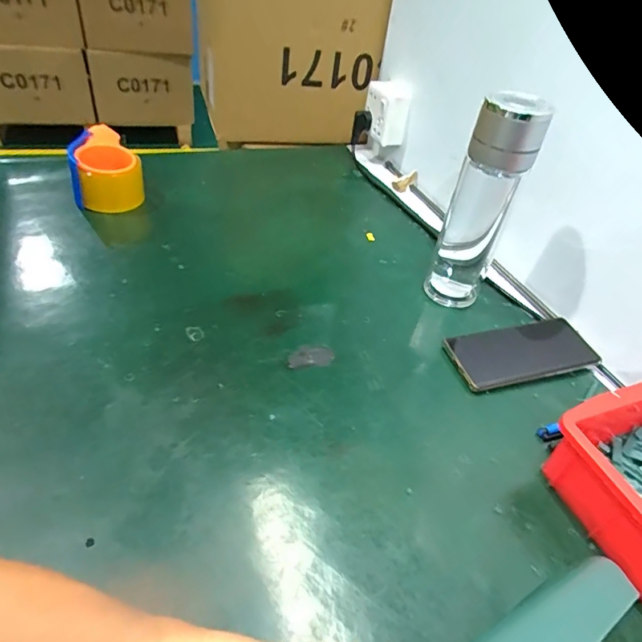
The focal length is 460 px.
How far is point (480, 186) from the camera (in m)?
0.506
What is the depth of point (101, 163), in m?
0.639
